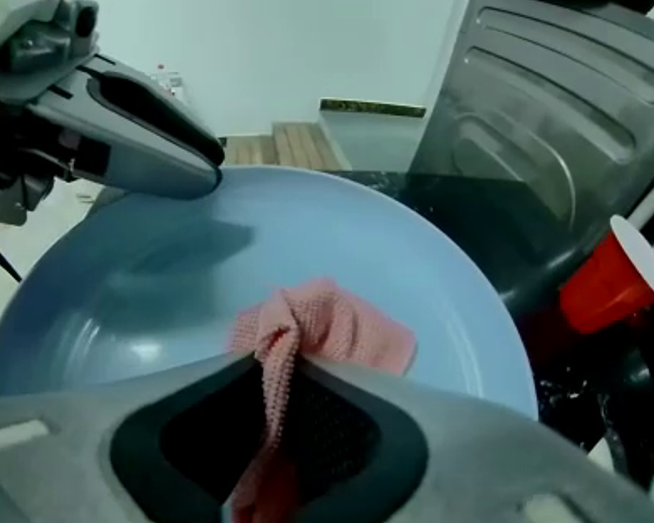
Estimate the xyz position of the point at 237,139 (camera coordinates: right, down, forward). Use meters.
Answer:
(-0.661, -0.916, 1.684)

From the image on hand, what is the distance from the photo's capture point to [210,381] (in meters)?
0.07

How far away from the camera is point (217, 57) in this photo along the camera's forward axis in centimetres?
118.6

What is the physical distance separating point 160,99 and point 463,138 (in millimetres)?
626

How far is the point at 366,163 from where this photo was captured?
137.6cm

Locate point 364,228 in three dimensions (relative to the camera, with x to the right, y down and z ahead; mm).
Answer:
(25, -21, 166)

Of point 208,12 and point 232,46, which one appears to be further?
point 232,46

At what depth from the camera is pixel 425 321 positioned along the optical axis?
143 millimetres

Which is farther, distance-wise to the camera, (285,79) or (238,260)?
(285,79)

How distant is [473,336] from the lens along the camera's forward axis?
0.13 meters

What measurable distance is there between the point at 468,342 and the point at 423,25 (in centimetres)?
216.0

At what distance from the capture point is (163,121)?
0.12 meters

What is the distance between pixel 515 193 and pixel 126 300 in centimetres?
40.3

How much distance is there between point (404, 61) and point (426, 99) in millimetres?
409

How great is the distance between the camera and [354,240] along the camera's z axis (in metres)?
0.17

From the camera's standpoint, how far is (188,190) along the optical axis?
4.92 inches

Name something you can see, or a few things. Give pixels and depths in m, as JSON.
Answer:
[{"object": "plate", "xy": [168, 280], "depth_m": 0.134}, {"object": "cloth", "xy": [341, 327], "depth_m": 0.126}]
